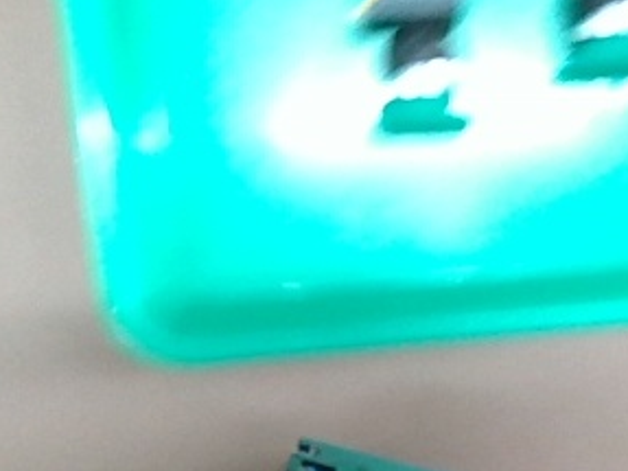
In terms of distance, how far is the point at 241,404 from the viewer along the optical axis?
1.094 feet

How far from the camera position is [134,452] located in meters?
0.338

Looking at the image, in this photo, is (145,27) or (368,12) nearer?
(368,12)

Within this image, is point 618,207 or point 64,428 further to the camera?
point 64,428

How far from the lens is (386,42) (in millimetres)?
323

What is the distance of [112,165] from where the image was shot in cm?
31.2

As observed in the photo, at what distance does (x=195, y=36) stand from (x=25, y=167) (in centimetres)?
8.2

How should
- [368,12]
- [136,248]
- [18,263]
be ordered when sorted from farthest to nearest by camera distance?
[18,263] → [136,248] → [368,12]

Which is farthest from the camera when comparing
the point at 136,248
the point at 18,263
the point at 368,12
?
the point at 18,263

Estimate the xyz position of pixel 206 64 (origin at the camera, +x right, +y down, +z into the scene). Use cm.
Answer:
(-3.9, -6.2, 32.9)

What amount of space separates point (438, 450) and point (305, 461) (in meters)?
0.189

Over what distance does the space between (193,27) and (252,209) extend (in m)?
0.070

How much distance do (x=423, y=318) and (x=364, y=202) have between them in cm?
5.2

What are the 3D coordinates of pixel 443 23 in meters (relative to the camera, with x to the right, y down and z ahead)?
(0.045, -0.073, 0.301)

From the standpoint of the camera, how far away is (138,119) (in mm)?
326

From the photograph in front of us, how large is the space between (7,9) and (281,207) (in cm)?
12.3

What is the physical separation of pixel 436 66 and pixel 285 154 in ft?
0.218

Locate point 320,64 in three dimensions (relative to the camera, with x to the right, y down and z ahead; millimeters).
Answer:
(3, -63, 326)

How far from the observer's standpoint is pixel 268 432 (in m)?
0.333

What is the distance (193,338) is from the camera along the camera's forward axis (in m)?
0.309

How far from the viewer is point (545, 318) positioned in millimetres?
296

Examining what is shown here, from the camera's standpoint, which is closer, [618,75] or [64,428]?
[618,75]

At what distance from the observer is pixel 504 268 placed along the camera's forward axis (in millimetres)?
319
